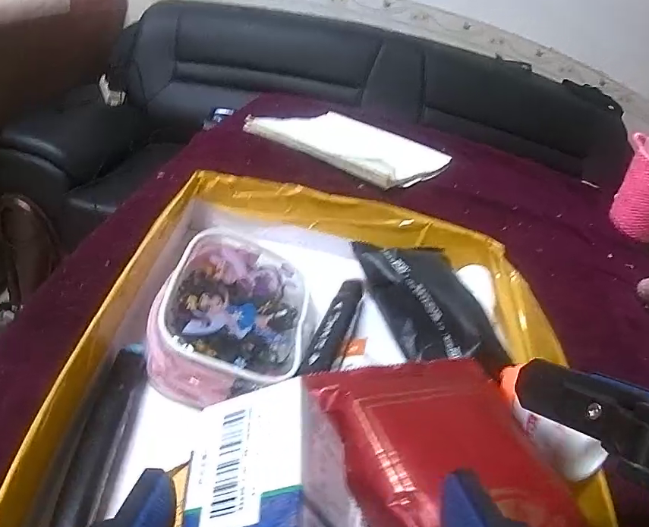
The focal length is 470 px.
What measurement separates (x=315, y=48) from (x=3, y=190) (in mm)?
1010

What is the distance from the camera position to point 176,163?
404 millimetres

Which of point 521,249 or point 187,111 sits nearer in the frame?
point 521,249

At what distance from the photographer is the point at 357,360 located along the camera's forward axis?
229mm

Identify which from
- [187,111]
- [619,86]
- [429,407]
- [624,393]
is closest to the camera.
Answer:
[624,393]

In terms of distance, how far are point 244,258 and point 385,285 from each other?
8.3cm

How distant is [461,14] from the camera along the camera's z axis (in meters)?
1.487

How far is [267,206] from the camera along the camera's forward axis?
1.022 ft

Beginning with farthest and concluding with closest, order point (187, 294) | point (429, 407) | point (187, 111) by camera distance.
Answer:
point (187, 111) > point (187, 294) > point (429, 407)

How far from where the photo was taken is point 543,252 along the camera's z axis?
1.402ft

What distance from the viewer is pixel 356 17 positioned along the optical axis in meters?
1.531

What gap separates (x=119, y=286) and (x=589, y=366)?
306 millimetres

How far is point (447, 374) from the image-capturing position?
172 mm

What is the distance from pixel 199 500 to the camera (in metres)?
0.104

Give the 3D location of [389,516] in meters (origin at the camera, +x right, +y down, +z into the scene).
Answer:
(0.020, 0.074, 0.122)

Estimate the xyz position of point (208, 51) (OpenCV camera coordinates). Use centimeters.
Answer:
(-36.3, -70.5, 138.1)

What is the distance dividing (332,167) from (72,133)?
0.953 meters

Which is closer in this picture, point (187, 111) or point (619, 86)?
point (187, 111)

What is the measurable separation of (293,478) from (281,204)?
0.229 m

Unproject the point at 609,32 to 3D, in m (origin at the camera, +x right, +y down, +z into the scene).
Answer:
(1.097, -0.963, 1.419)

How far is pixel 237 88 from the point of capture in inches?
55.41

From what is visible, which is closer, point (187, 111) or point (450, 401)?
point (450, 401)

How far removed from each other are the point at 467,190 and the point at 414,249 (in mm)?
242
